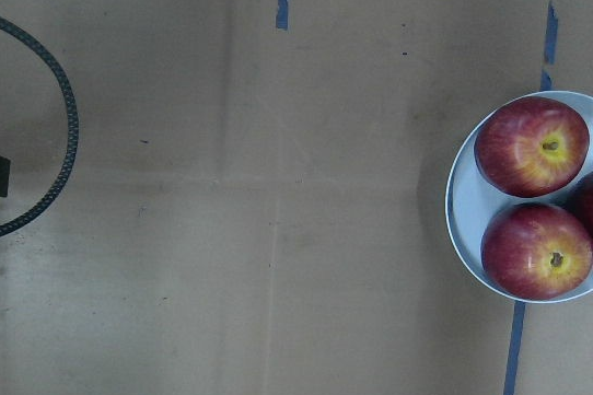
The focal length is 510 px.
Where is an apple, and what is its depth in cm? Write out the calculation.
Location: (531, 148)
Endpoints: (517, 196), (545, 97)
Span in the image = √((545 - 517)² + (196 - 97)²) = 103 px
Actual span ≈ 7.7 cm
Distance from the camera = focal length × actual span / span in the image = 510 × 7.7 / 103 = 38.1 cm
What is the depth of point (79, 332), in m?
0.47
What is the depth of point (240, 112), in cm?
44.6
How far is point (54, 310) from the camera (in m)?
0.47
